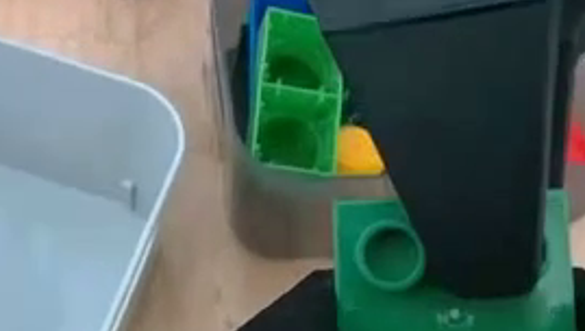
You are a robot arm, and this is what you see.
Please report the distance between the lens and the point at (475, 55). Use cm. Roughly 8.1cm.
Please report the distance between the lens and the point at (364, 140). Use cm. Roughly 28.1cm.
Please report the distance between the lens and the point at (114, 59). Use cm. Roughly 35.6cm.
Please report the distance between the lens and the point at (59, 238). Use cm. Roughly 30.2cm.
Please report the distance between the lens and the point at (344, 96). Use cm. Roughly 28.5cm.
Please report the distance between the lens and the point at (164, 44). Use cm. Roughly 36.6cm.
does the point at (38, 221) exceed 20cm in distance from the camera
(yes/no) yes
